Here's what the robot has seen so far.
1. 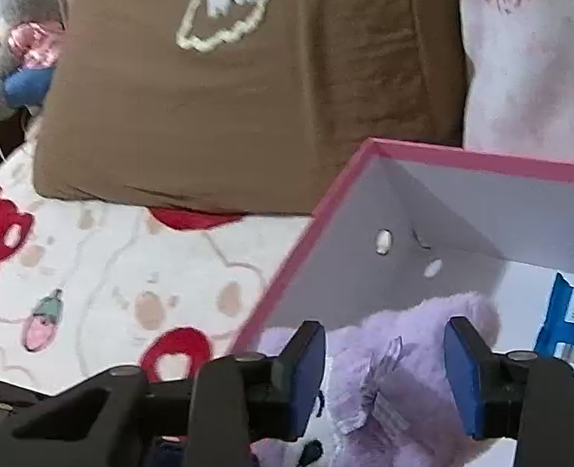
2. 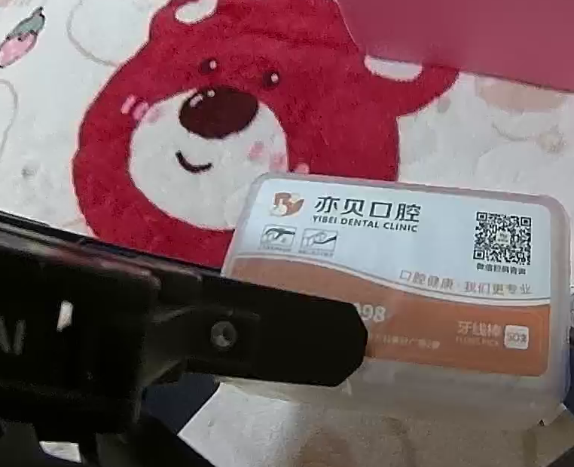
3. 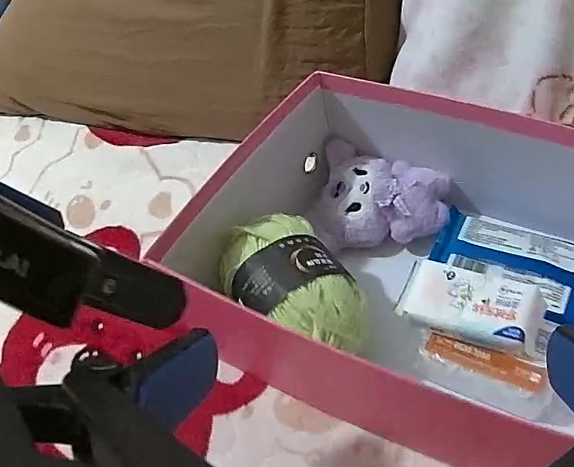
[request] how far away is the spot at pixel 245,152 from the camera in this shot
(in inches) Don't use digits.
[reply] Fifteen inches.
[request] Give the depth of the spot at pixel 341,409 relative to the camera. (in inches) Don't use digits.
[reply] Thirteen inches.
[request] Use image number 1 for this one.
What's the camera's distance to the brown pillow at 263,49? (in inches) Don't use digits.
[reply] Seventeen inches.
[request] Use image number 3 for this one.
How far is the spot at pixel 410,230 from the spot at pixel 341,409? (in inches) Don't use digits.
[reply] Six inches.
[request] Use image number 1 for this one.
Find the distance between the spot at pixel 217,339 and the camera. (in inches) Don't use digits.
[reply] Eighteen inches.
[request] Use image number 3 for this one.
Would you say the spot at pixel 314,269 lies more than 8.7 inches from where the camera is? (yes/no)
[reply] Yes.
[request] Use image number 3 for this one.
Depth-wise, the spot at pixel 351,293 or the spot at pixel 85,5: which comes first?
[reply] The spot at pixel 351,293.
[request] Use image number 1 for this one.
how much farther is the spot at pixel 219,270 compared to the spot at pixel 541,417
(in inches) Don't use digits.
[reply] Seventeen inches.
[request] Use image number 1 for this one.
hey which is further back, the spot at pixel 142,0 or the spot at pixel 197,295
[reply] The spot at pixel 142,0.
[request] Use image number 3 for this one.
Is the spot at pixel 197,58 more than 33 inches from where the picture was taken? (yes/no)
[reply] No.
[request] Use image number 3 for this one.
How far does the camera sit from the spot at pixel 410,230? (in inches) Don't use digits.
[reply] Sixteen inches.
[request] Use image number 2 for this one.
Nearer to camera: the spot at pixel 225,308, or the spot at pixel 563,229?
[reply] The spot at pixel 225,308.
